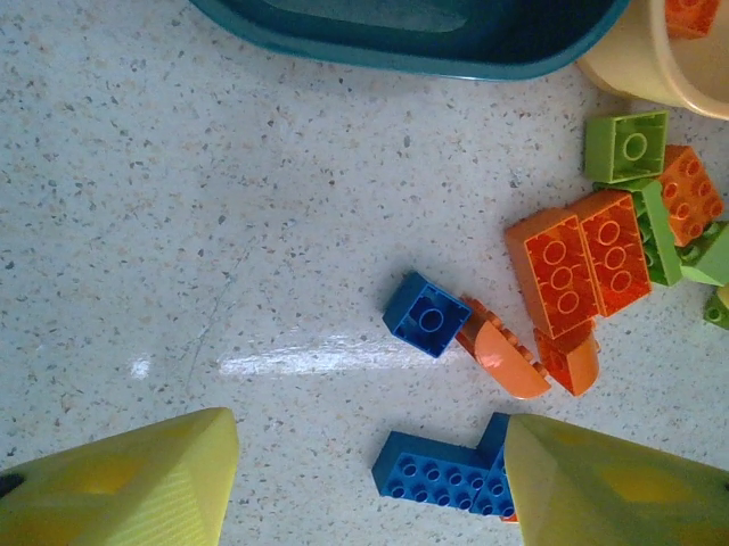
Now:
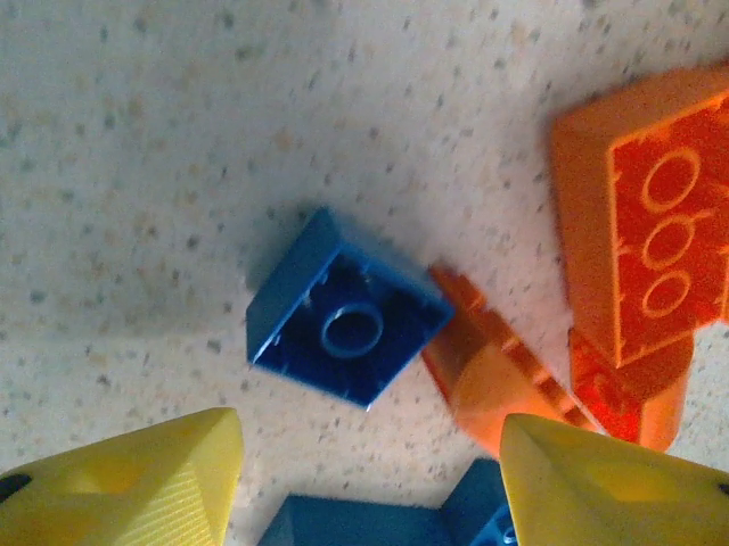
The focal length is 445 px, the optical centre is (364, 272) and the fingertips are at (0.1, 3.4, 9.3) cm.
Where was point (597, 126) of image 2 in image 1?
[521, 233]
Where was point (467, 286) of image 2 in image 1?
[476, 302]
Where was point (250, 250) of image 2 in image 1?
[382, 292]
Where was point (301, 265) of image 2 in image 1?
[410, 293]
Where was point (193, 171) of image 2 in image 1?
[364, 259]
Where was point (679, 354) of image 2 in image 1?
[582, 331]
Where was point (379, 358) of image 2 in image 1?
[442, 333]
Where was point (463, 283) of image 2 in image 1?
[474, 302]
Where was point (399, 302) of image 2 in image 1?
[448, 309]
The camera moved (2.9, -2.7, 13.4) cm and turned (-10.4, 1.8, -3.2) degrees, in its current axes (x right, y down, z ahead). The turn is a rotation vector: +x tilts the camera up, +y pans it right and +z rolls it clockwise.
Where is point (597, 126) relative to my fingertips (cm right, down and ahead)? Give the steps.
In image 1: (521, 233)
Lens distortion: small
Corrected for the turn = (521, 233) rotated by (10.4, -1.8, 3.2) degrees = (514, 159)
Disparity in x = 514 − 597 = -83 px
Pixels from centre = 514 − 364 = 150 px
Depth = (focal length × move right − pixels from centre × move ahead) ÷ disparity = (445 × 2.9 − 150 × 13.4) ÷ (-83) = (1290.5 − 2010) ÷ (-83) = -719.5 ÷ (-83) = 8.7 cm
Right of the camera = (x − centre x) × depth ÷ focal length = (597 − 364) × 8.7 ÷ 445 = 4.6 cm
Down from the camera = (y − centre y) × depth ÷ focal length = (126 − 272) × 8.7 ÷ 445 = -2.9 cm
From the fingertips = (right, down, depth) − fingertips = (4.6, -2.9, 8.7) − (0.1, 3.4, 9.3) = (4.5, -6.3, -0.6) cm
Between the fingers? no
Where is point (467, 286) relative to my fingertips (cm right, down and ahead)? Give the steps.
In image 1: (476, 302)
Lens distortion: small
Corrected for the turn = (476, 302) rotated by (10.4, -1.8, 3.2) degrees = (462, 227)
Disparity in y = 227 − 286 = -59 px
Pixels from centre = 227 − 272 = -45 px
Depth = (focal length × move down − pixels from centre × move ahead) ÷ disparity = (445 × (-2.7) − (-45) × 13.4) ÷ (-59) = (-1201.5 − (-603)) ÷ (-59) = -598.5 ÷ (-59) = 10.1 cm
Right of the camera = (x − centre x) × depth ÷ focal length = (467 − 364) × 10.1 ÷ 445 = 2.3 cm
Down from the camera = (y − centre y) × depth ÷ focal length = (286 − 272) × 10.1 ÷ 445 = 0.3 cm
From the fingertips = (right, down, depth) − fingertips = (2.3, 0.3, 10.1) − (0.1, 3.4, 9.3) = (2.2, -3.1, 0.8) cm
Between the fingers? no
